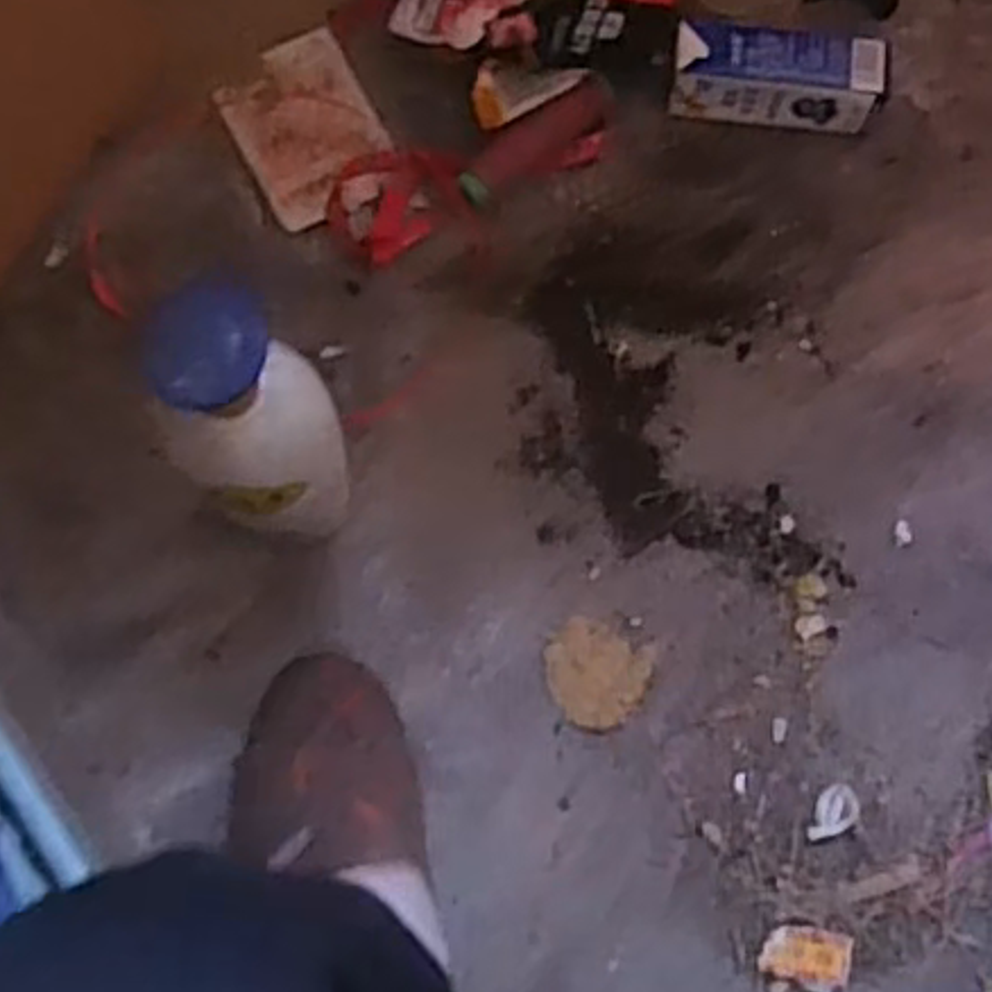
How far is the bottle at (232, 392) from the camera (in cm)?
64.1
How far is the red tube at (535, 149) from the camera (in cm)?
81.9
